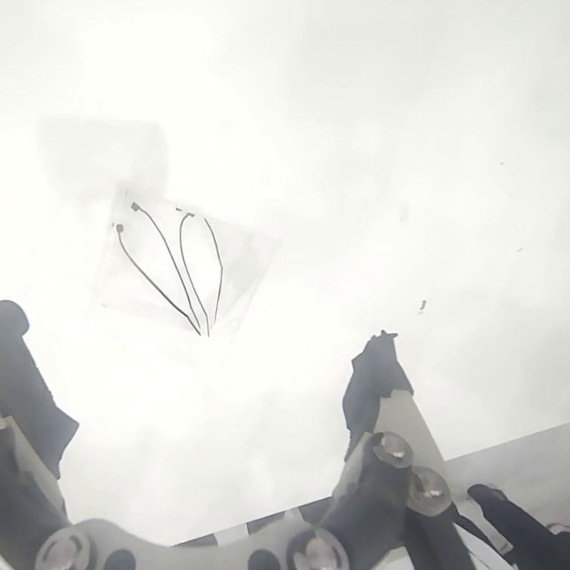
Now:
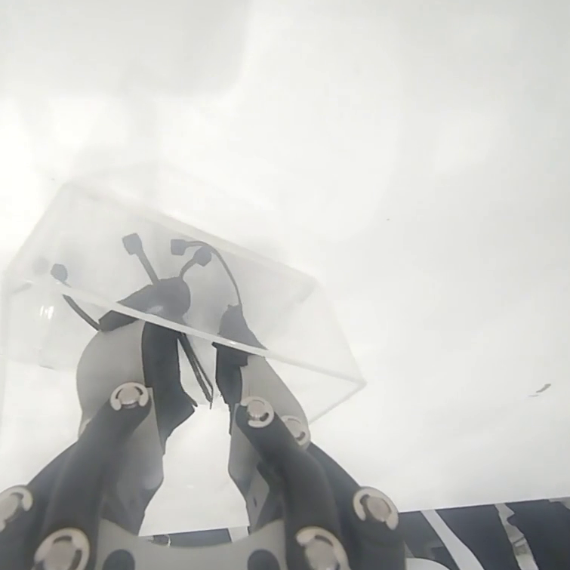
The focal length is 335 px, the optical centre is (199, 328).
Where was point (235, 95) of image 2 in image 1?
[198, 140]
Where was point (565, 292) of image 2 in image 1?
[392, 228]
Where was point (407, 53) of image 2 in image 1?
[263, 118]
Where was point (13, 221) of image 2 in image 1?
[97, 208]
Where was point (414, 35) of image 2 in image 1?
[264, 112]
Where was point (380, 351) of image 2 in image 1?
[307, 281]
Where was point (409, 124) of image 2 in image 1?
[274, 146]
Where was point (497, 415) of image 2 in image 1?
[408, 336]
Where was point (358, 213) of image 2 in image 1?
[265, 189]
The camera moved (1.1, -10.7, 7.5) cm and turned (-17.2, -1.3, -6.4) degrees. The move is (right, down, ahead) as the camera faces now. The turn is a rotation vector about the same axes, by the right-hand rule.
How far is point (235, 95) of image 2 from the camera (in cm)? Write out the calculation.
Same point in image 1: (198, 140)
Lens distortion: small
With the camera's turn undone = (198, 140) rotated by (17.2, 1.3, 6.4) degrees = (240, -23)
Parallax in y = -23 − 95 = -118 px
Pixels from centre = -23 − 328 = -351 px
Depth = (focal length × move down − pixels from centre × move ahead) / parallax = (335 × (-10.7) − (-351) × 7.5) / (-118) = (-3584.5 − (-2632.5)) / (-118) = -952 / (-118) = 8.1 cm
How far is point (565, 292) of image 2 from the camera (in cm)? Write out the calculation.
Same point in image 1: (392, 228)
Lens distortion: small
With the camera's turn undone = (392, 228) rotated by (17.2, 1.3, 6.4) degrees = (449, 129)
Parallax in y = 129 − 292 = -163 px
Pixels from centre = 129 − 328 = -199 px
Depth = (focal length × move down − pixels from centre × move ahead) / parallax = (335 × (-10.7) − (-199) × 7.5) / (-163) = (-3584.5 − (-1492.5)) / (-163) = -2092 / (-163) = 12.8 cm
